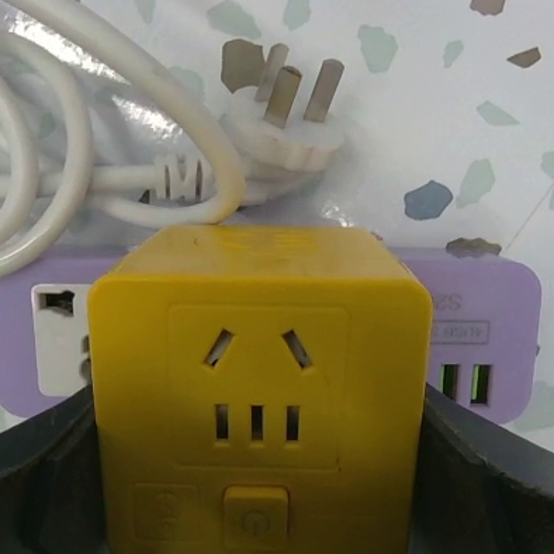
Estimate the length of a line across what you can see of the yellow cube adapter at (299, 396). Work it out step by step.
Physical span ≈ 5.8 cm
Endpoints: (93, 392), (424, 400)
Span in pixels = sqrt((424 - 93)^2 + (400 - 392)^2) = 331 px
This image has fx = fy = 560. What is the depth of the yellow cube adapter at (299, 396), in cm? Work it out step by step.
Distance = focal length * physical span / span in pixels = 560 * 5.8 / 331 = 9.8 cm
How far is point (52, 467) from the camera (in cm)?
8.2
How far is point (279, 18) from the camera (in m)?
0.17
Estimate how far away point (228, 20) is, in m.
0.17
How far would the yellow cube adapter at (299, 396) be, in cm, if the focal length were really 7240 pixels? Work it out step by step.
Distance = focal length * physical span / span in pixels = 7240 * 5.8 / 331 = 126.9 cm
